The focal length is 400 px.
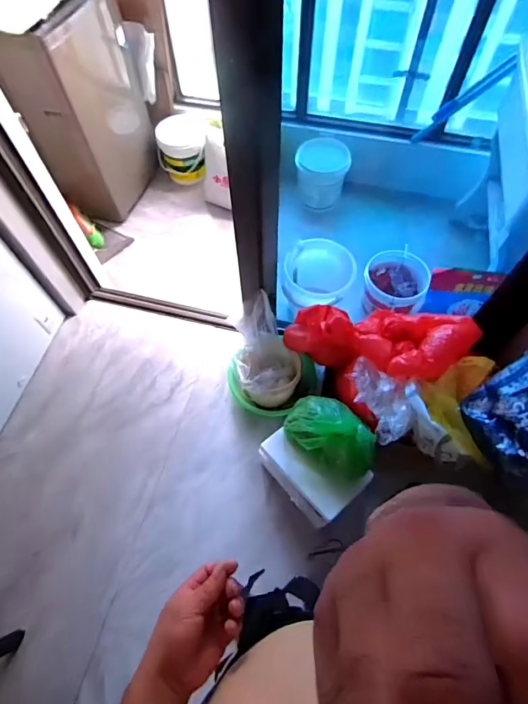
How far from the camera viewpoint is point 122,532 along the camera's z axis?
1.385 meters

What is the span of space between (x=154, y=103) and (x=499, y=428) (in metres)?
2.037

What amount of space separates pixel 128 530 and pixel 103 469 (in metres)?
0.256

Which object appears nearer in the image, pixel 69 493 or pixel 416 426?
pixel 416 426

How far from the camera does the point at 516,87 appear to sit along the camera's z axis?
56.62 inches

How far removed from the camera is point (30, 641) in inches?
49.52

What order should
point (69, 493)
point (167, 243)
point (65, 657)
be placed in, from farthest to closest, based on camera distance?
point (167, 243), point (69, 493), point (65, 657)

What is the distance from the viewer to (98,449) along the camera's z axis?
154.6 cm

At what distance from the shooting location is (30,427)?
1.573 m

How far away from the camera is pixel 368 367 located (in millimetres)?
1300

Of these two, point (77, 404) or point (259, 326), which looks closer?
point (259, 326)

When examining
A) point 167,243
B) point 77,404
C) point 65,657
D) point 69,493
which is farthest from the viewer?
point 167,243

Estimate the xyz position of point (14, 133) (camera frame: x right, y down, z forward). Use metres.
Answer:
(-0.781, -0.685, 1.244)

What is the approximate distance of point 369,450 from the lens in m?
1.193

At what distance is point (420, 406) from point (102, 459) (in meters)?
1.166

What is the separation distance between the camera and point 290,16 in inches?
70.33

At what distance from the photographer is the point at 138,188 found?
2096 mm

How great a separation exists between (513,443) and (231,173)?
39.17 inches

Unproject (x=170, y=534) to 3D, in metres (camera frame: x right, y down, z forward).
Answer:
(-0.317, 0.618, 1.348)

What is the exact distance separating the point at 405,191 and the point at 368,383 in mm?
1237

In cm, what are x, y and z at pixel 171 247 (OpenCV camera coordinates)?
(-47.3, -53.2, 202.2)

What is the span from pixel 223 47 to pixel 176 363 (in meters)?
1.139

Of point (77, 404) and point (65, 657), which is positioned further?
point (77, 404)
